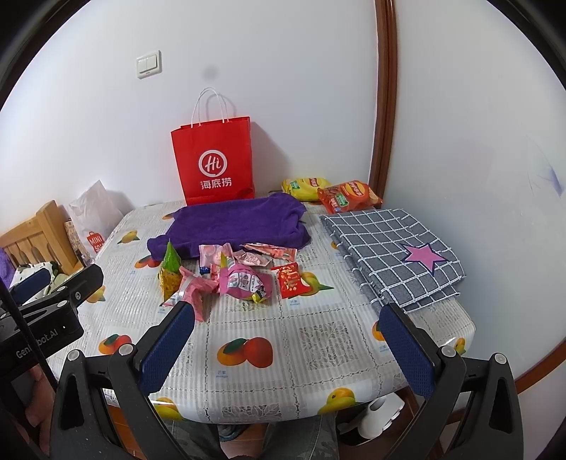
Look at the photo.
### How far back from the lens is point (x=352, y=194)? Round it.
Estimated at 64 centimetres.

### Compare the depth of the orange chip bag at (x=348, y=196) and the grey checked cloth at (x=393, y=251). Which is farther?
That would be the orange chip bag.

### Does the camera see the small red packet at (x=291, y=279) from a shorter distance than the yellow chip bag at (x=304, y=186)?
yes

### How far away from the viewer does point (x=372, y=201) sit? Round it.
65 centimetres from the camera.

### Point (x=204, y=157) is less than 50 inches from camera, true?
yes

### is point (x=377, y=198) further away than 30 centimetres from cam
yes

